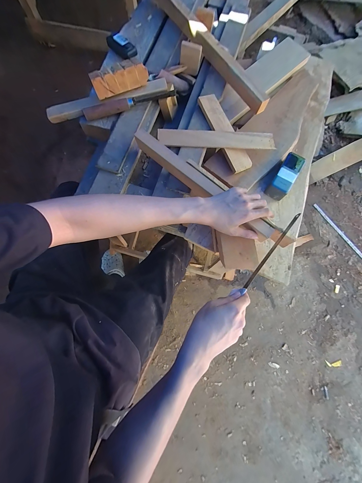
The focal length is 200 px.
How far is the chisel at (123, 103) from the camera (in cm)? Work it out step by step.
Opposite edges: (83, 115), (174, 90)
Actual size ≈ 27.1 cm
Size in pixels = √((174 − 83)² + (115 − 90)²) = 94 px
Depth = focal length × actual size ÷ size in pixels = 200 × 27.1 ÷ 94 = 57.7 cm
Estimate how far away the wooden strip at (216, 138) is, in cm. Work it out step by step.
Opposite edges: (157, 137), (273, 142)
Actual size ≈ 32.8 cm
Size in pixels = √((273 − 157)² + (142 − 137)²) = 116 px
Depth = focal length × actual size ÷ size in pixels = 200 × 32.8 ÷ 116 = 56.6 cm
